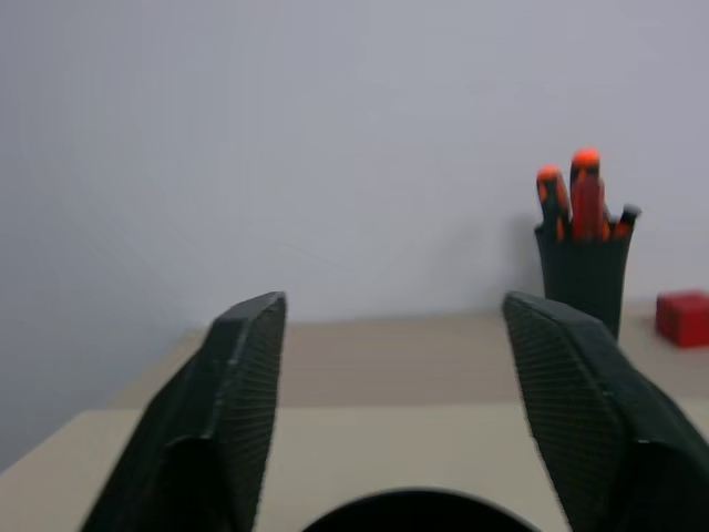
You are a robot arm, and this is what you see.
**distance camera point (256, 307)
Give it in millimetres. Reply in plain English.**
The range from the camera to point (256, 307) is 87 millimetres.

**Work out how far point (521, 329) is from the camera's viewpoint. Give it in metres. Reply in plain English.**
Point (521, 329) lies at roughly 0.094 metres from the camera.

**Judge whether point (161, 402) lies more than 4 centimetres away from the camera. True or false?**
true

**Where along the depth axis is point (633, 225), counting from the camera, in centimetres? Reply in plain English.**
Measured from the camera, point (633, 225) is 40.8 centimetres away.

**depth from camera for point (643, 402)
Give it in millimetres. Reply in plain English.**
The depth of point (643, 402) is 61 millimetres.

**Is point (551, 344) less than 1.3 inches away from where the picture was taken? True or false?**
false

